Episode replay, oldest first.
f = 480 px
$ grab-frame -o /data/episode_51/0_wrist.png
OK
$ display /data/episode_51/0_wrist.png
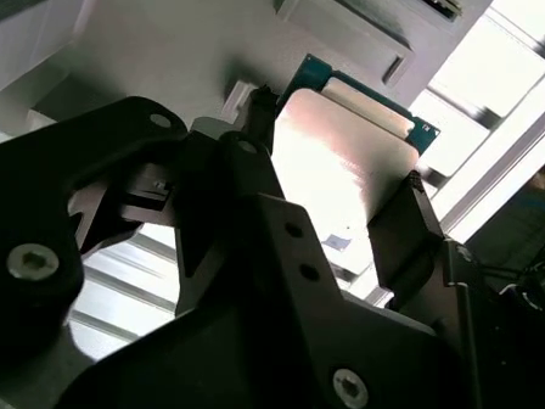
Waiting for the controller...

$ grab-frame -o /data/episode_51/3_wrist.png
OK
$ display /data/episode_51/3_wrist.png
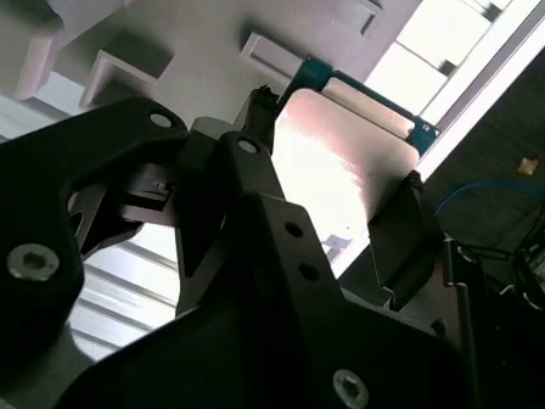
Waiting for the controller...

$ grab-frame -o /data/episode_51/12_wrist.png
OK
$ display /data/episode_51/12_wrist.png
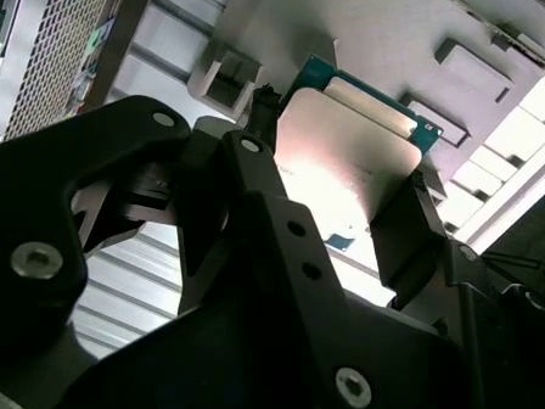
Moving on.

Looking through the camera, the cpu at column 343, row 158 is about 0.148 m away.
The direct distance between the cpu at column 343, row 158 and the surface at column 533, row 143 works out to 0.292 m.
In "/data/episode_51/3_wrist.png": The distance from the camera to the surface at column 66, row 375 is 0.064 m.
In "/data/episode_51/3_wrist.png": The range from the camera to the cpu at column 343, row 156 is 0.144 m.
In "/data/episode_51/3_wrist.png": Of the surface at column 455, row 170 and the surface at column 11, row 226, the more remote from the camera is the surface at column 455, row 170.
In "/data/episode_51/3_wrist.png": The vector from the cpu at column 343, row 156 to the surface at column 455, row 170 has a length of 1.210 m.
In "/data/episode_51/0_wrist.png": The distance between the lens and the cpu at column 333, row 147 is 0.139 m.
